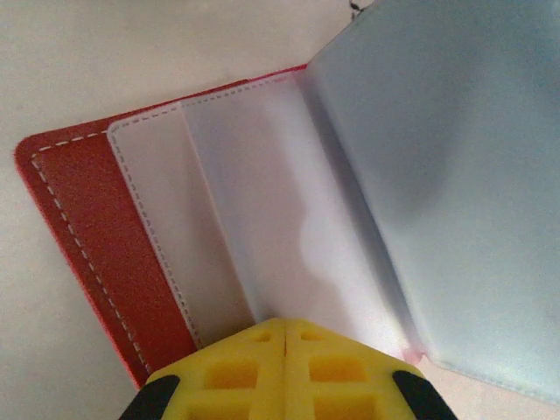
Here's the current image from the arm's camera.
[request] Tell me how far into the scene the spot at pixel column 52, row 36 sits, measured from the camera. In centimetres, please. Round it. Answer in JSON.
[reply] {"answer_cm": 8}
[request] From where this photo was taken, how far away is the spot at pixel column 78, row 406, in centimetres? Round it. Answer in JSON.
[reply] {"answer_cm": 8}
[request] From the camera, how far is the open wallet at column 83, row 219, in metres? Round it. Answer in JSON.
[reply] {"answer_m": 0.08}
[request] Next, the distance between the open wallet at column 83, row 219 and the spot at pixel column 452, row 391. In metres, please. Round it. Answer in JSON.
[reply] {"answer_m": 0.13}
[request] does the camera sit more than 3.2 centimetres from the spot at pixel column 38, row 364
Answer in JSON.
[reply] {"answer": true}
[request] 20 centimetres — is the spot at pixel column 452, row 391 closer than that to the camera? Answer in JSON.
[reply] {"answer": true}
